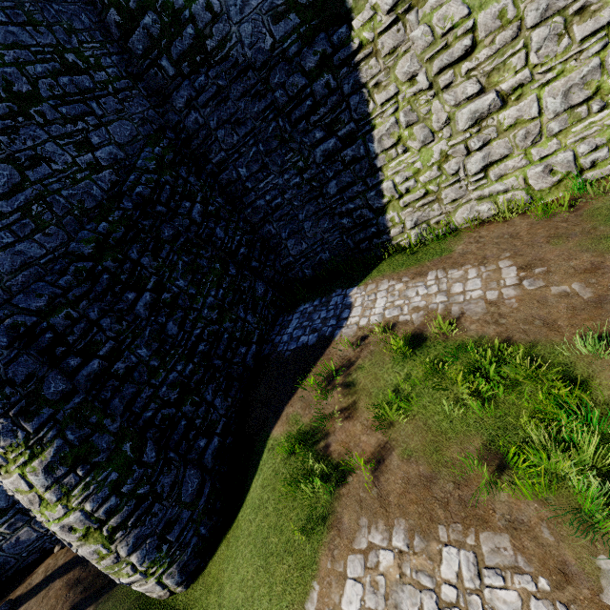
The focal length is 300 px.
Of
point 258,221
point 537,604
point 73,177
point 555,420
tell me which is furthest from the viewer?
point 258,221

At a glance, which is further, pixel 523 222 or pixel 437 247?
pixel 437 247

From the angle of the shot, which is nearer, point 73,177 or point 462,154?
point 73,177

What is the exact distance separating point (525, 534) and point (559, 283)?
414 cm

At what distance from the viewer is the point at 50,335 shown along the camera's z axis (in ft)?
18.2

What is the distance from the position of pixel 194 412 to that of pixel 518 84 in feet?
33.3

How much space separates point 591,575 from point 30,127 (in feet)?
37.8

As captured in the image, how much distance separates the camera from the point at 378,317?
7.35 m

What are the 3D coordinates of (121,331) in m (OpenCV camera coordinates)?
(-3.93, 0.56, 6.54)

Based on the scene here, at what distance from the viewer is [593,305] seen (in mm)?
4941

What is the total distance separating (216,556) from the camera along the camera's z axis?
19.4 ft

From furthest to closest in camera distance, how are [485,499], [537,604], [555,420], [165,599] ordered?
[165,599] > [555,420] > [485,499] > [537,604]

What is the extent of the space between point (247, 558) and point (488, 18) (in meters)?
11.3

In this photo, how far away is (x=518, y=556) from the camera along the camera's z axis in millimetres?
3564

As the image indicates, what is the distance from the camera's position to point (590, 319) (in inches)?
189

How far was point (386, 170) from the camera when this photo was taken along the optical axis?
8.36m

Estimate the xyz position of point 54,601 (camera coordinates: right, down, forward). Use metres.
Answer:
(-5.76, 6.84, 7.03)

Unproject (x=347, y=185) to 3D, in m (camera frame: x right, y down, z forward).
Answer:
(1.24, -3.49, 8.89)

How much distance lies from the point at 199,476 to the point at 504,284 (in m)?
7.37

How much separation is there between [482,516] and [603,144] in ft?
26.1

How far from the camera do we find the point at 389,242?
30.3 ft

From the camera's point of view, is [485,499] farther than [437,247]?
No

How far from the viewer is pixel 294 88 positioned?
319 inches
